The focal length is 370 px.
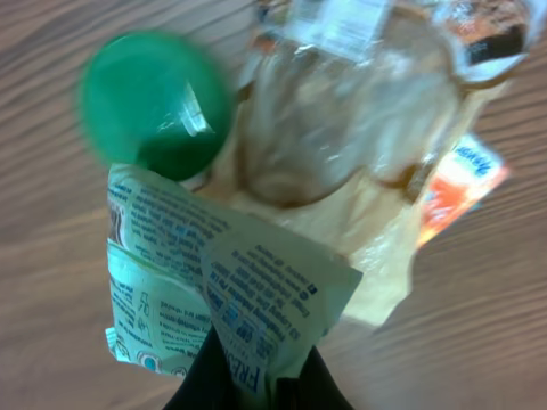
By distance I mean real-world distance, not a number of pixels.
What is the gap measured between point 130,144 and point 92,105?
0.069 feet

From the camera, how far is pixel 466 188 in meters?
0.242

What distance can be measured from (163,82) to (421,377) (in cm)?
31.4

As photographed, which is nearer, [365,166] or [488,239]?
[365,166]

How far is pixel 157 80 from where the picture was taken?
0.149 m

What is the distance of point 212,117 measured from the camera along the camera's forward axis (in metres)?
0.159

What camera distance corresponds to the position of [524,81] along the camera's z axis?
23.7 cm

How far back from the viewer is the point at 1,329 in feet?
0.937

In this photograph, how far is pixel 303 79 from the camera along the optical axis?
0.221 meters

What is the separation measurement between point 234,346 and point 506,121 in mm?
253

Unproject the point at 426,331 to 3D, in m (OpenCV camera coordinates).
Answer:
(0.126, 0.104, 0.303)

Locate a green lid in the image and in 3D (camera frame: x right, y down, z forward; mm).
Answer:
(152, 104), at (-50, -42, 153)

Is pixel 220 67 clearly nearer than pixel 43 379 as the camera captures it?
Yes

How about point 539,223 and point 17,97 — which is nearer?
point 17,97

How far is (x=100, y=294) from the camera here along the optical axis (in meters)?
0.278

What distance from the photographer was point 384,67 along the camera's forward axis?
0.710ft

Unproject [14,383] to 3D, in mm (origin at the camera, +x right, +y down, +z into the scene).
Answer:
(-216, 149, 304)

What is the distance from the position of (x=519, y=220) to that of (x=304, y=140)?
174 millimetres
